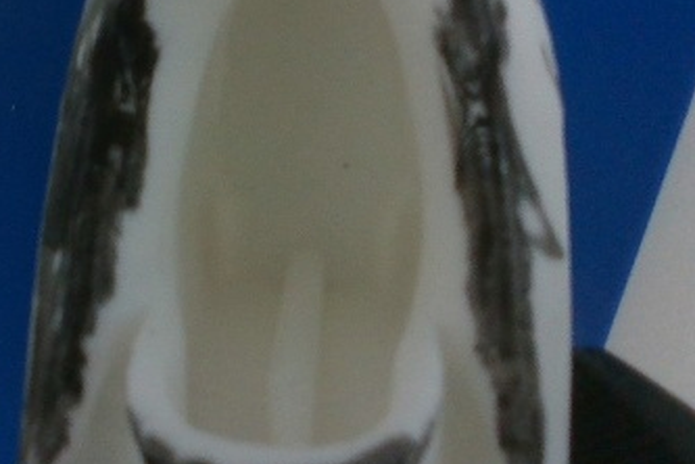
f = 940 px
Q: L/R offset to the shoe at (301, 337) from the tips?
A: 0.3 cm right
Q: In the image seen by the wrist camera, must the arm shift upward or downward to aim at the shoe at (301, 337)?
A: up
